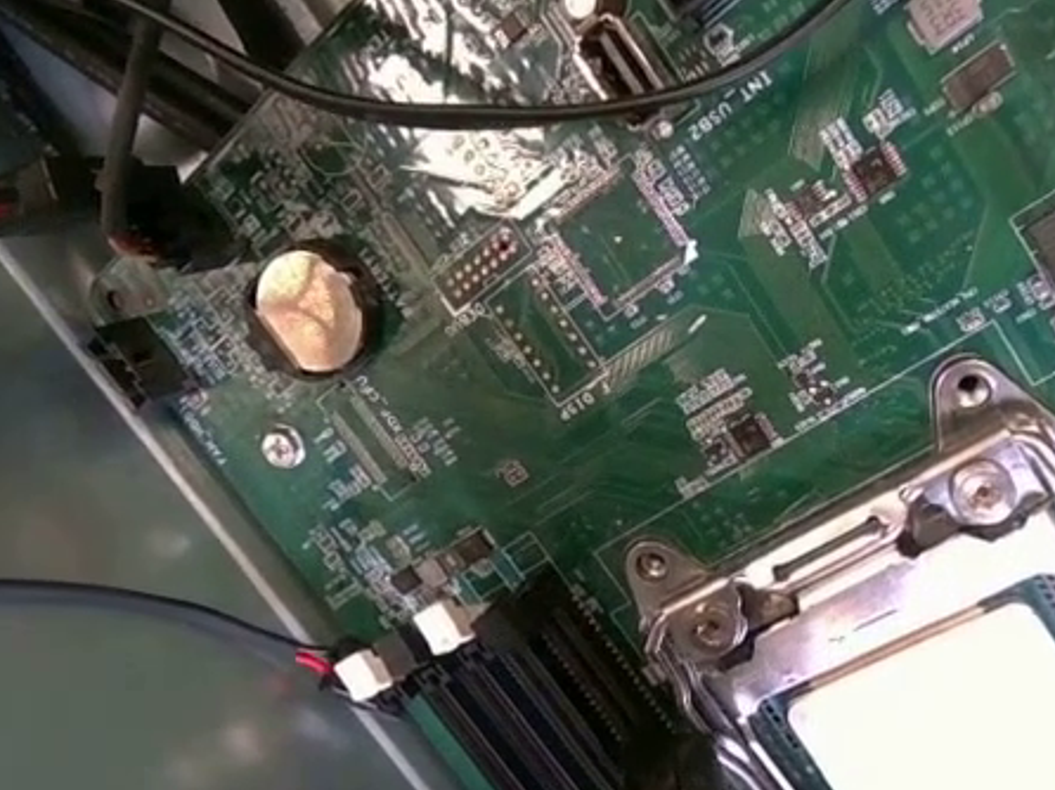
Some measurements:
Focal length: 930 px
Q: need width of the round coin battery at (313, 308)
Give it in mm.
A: about 21 mm
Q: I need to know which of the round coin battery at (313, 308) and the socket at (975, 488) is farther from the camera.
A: the round coin battery
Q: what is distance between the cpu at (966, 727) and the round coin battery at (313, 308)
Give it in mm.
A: about 123 mm
